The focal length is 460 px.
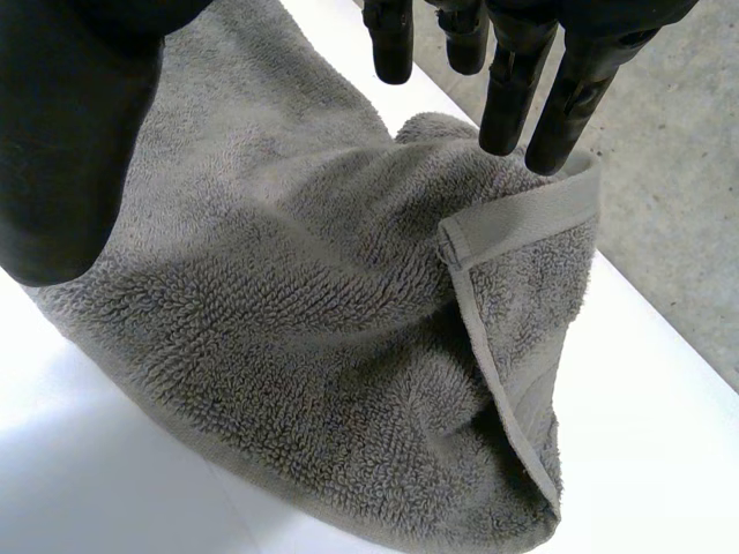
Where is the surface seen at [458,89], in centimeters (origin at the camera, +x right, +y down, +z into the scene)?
(12.9, -25.4, 62.7)

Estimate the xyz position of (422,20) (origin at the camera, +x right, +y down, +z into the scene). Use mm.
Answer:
(80, -357, 638)

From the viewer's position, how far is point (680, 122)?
0.49m

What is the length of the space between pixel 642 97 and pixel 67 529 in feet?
2.00

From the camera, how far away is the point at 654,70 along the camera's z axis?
49.1 centimetres

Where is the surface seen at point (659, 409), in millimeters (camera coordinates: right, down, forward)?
(257, 119, 394)

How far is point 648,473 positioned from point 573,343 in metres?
0.11

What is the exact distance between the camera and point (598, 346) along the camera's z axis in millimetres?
403

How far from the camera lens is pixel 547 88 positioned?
22.01 inches

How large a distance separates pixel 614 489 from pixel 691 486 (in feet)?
0.32

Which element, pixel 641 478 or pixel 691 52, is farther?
pixel 691 52

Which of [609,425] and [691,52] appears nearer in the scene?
[609,425]

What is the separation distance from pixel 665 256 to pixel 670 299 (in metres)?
0.05

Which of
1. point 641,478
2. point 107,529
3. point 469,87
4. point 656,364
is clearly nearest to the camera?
point 107,529

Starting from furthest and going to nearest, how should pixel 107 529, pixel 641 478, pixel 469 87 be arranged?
pixel 469 87 > pixel 641 478 > pixel 107 529

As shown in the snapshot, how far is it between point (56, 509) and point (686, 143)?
1.985 ft

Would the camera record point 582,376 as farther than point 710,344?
No

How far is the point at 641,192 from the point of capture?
1.712ft

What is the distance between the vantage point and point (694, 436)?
1.301 feet

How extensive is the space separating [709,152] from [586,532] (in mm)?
421

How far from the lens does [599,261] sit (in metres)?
0.54

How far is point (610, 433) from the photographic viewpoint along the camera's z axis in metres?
0.34

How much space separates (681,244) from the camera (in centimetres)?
50.8
